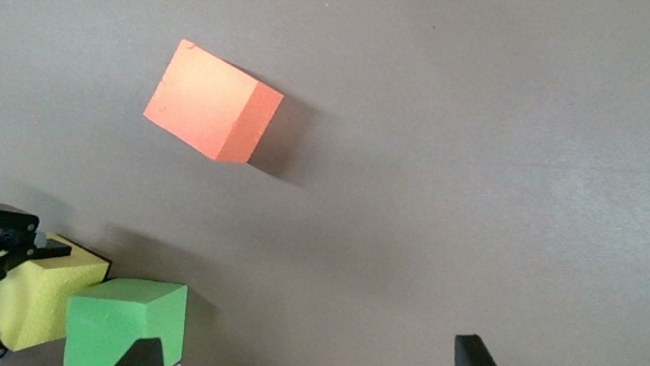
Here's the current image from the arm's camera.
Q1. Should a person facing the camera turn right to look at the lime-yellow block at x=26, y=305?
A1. yes

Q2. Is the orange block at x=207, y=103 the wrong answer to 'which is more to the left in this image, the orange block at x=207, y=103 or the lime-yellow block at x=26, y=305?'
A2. yes

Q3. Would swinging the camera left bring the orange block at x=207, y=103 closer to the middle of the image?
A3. yes

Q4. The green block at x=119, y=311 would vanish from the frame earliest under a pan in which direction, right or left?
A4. right

